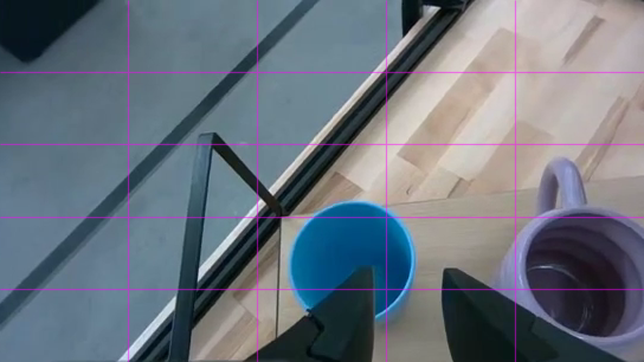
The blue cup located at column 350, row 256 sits 0.20 meters from the gripper's fingertips.
